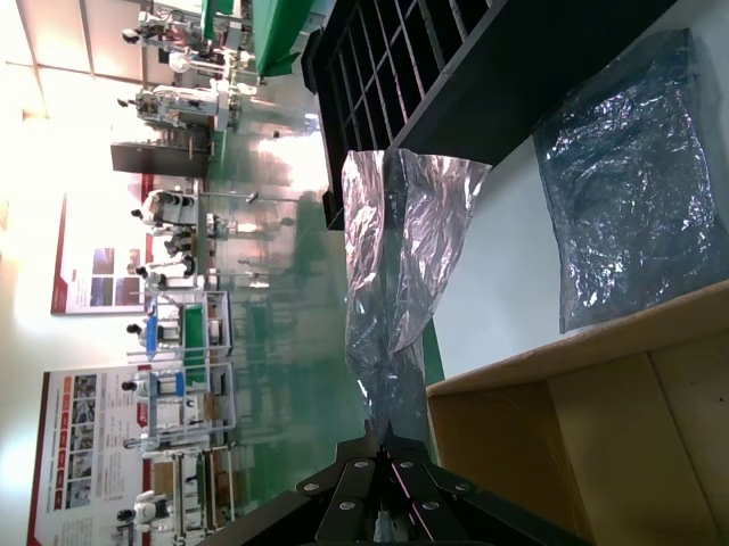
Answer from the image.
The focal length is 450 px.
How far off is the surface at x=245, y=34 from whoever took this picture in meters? approx. 4.74 meters
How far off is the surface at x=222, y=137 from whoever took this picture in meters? approx. 6.42 meters
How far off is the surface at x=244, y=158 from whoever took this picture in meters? approx. 5.56 meters
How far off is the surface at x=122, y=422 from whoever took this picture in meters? approx. 6.29 meters
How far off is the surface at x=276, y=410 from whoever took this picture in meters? approx. 4.61 meters
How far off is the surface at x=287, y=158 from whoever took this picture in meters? approx. 4.18 meters
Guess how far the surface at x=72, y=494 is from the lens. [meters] approx. 5.89 meters
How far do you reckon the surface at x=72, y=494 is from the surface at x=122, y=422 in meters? approx. 1.03 meters
